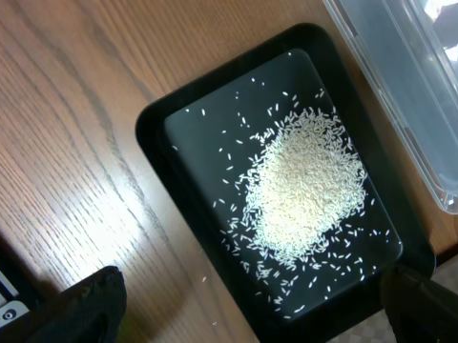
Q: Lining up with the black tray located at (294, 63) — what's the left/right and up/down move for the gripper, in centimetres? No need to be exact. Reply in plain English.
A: Adjust 4 cm right and 3 cm up.
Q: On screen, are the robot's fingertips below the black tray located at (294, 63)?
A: Yes.
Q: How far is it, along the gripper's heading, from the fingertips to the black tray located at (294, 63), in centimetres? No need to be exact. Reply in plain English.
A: Something like 25 cm.
